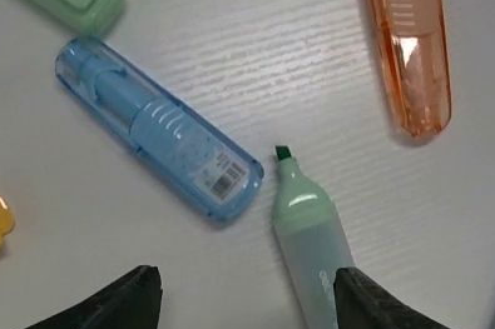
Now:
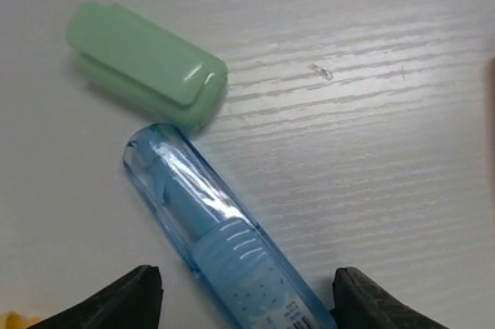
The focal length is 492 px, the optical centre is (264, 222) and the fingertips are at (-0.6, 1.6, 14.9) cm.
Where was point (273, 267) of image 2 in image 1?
[199, 128]
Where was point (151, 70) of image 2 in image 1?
out of view
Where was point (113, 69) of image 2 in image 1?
out of view
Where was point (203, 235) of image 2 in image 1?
[135, 117]
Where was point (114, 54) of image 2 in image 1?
out of view
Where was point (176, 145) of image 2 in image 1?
[97, 52]
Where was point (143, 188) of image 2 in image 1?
[78, 93]
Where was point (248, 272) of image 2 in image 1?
[179, 136]
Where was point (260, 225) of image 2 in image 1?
[178, 99]
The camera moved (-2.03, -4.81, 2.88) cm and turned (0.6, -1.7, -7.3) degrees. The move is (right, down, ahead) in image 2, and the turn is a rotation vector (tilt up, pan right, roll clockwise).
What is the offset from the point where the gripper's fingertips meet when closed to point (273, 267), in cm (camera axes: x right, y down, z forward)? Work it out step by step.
Match in image 1: (199, 128)
Lens distortion: small
With the camera's turn undone = (199, 128) rotated by (-0.6, 1.7, 7.3) degrees = (226, 127)
Parallax in y = 127 - 267 = -140 px
Pixels from centre = 127 - 222 = -95 px
Depth = (focal length * move down - pixels from centre * move ahead) / parallax = (492 * (-4.81) - (-95) * 2.88) / (-140) = (-2366.52 - (-273.6)) / (-140) = -2092.92 / (-140) = 14.9 cm
Right of the camera = (x - centre x) * depth / focal length = (273 - 264) * 14.9 / 492 = 0.3 cm
Down from the camera = (y - centre y) * depth / focal length = (267 - 222) * 14.9 / 492 = 1.4 cm
Offset = (right, down, depth) - fingertips = (0.3, 1.4, 14.9) - (-0.6, 1.6, 14.9) = (0.9, -0.2, 0.0) cm
Between the fingers? yes
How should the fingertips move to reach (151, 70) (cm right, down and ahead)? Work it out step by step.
Match in image 1: out of view, so can't triangulate
Estimated depth ≈ 13.8 cm
Right of the camera = (x - centre x) * depth / focal length = (151 - 264) * 13.8 / 492 = -3.2 cm
Down from the camera = (y - centre y) * depth / focal length = (70 - 222) * 13.8 / 492 = -4.3 cm
Offset = (right, down, depth) - fingertips = (-3.2, -4.3, 13.8) - (-0.6, 1.6, 14.9) = (-2.6, -5.9, -1.1) cm
Between the fingers? no
